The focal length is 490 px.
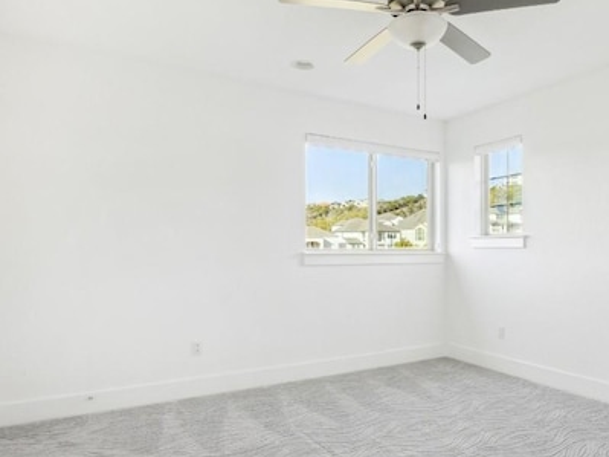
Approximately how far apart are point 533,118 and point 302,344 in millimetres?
2778

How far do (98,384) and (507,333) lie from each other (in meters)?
3.28

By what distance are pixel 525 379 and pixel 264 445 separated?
2.37 metres

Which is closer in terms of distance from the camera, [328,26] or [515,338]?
[328,26]

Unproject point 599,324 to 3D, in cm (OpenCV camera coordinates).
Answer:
(221, 72, 340)

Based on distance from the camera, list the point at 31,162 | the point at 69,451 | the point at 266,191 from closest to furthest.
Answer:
the point at 69,451 → the point at 31,162 → the point at 266,191

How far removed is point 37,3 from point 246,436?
8.89ft

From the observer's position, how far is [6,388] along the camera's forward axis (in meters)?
3.41

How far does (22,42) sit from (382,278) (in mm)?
3240

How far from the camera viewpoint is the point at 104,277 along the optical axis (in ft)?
12.1

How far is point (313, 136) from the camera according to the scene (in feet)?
14.5

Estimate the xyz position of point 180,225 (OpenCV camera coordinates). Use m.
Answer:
(-0.90, -0.02, 3.90)

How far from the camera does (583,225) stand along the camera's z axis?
356 centimetres

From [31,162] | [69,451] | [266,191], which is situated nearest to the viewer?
[69,451]

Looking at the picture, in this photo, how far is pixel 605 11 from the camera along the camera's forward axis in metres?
2.61

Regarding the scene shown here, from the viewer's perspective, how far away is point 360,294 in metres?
4.57

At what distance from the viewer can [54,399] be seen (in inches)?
138

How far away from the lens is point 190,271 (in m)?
3.92

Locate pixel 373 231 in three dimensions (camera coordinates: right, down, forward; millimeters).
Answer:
(682, 33, 4767)

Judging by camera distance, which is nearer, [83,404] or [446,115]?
[83,404]

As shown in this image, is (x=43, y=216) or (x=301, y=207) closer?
(x=43, y=216)

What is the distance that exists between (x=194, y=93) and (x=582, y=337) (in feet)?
11.5

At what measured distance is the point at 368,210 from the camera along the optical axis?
4787 mm
